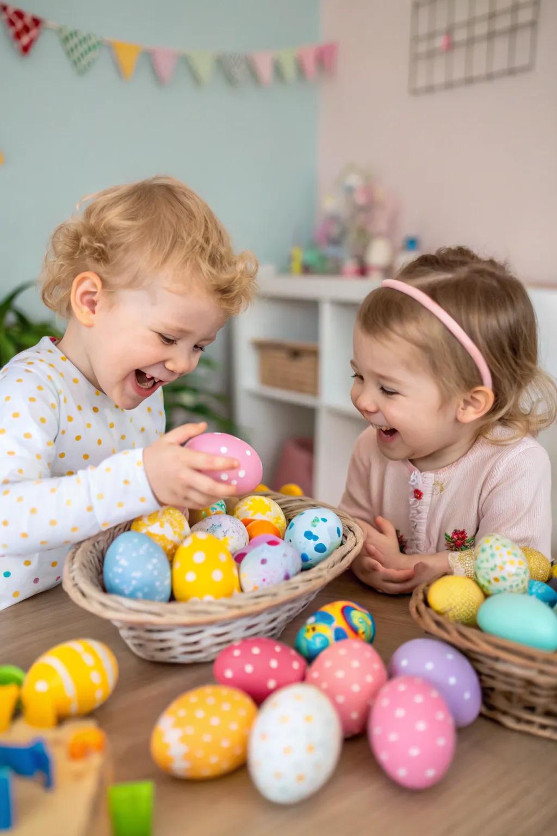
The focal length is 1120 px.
Q1. how far the pink easter egg at (412, 732) from the yellow textured egg at (204, 732)
A1. 5.2 in

Q2. Determine whether the yellow textured egg at (204, 732) is wider than 1 in.
A2. yes

Q3. Before I do anything, I need to know how wide the decorated easter egg at (294, 744) is.
A3. 2.2 in

Q4. How about the pink easter egg at (412, 732), does it exceed 1.5 in across?
A4. yes

Q5. From the camera's point of view, which is nearer: the yellow textured egg at (204, 732) or the pink headband?
A5. the yellow textured egg

